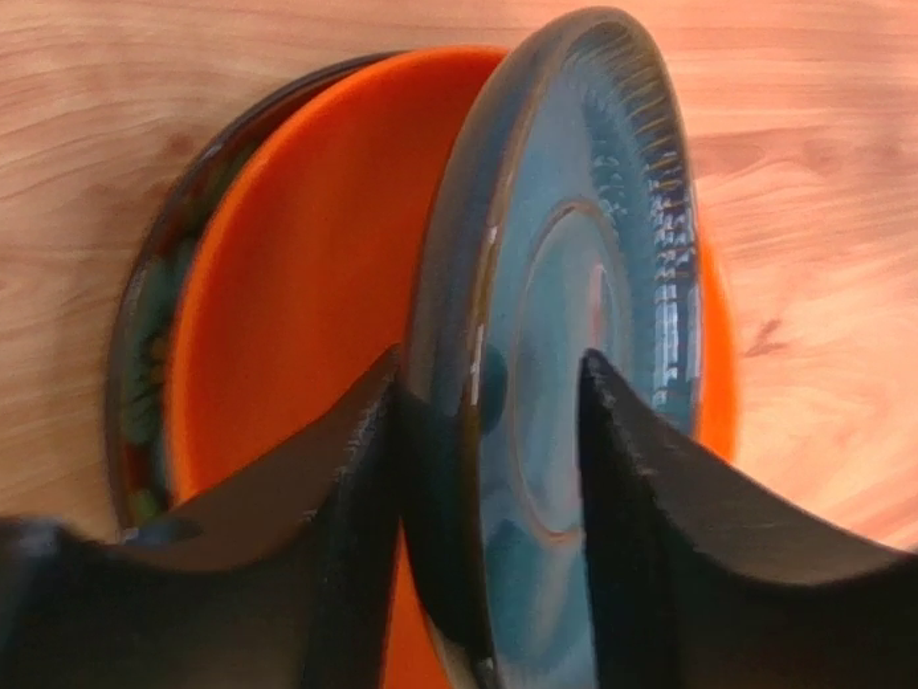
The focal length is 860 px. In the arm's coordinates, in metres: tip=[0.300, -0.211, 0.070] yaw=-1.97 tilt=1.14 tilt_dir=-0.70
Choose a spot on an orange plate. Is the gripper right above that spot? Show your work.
Orange plate: pixel (301, 285)
Going straight down, the gripper lands at: (493, 372)
Error right in the image ≈ -0.019 m
Error up in the image ≈ 0.019 m
Image right, in the arm's axes = (cos(yaw), sin(yaw)) = (cos(-1.97), sin(-1.97)) = (-0.389, -0.921)
Image up, in the arm's axes = (-sin(yaw), cos(yaw)) = (0.921, -0.389)
Move = error right * image right + error up * image up = -0.019 * (-0.389, -0.921) + 0.019 * (0.921, -0.389) = (0.025, 0.010) m
Goal = tip + move = (0.300, -0.211) + (0.025, 0.010) = (0.325, -0.201) m
Distance to move = sqrt(0.025^2 + 0.010^2) = 0.027 m
Lined up (within 0.02 m)? 0.027 >= 0.02, so no
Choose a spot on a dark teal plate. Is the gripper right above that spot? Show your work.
Dark teal plate: pixel (559, 252)
Going straight down, the gripper lands at: (493, 372)
Error right in the image ≈ 0.019 m
Error up in the image ≈ 0.024 m
Image right, in the arm's axes = (cos(yaw), sin(yaw)) = (cos(-1.97), sin(-1.97)) = (-0.389, -0.921)
Image up, in the arm's axes = (-sin(yaw), cos(yaw)) = (0.921, -0.389)
Move = error right * image right + error up * image up = 0.019 * (-0.389, -0.921) + 0.024 * (0.921, -0.389) = (0.015, -0.027) m
Goal = tip + move = (0.300, -0.211) + (0.015, -0.027) = (0.315, -0.238) m
Distance to move = sqrt(0.015^2 + (-0.027)^2) = 0.031 m
Lined up (within 0.02 m)? 0.031 >= 0.02, so no
